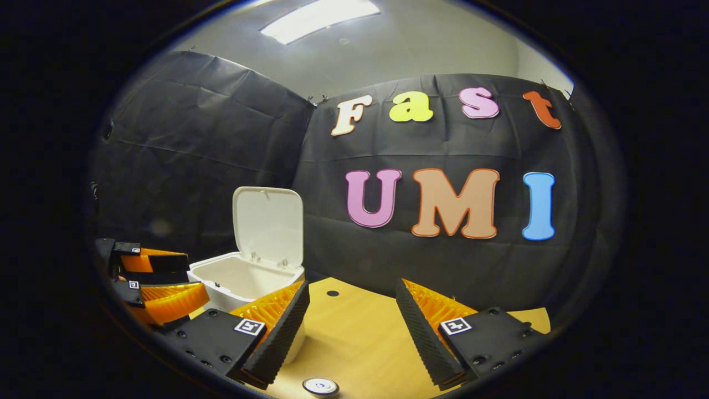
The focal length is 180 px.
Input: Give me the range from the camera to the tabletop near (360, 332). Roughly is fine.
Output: 44cm
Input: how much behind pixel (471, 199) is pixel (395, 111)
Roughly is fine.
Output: 24cm
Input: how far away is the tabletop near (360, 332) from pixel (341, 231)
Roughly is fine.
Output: 59cm
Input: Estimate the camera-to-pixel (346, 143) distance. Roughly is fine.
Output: 101cm
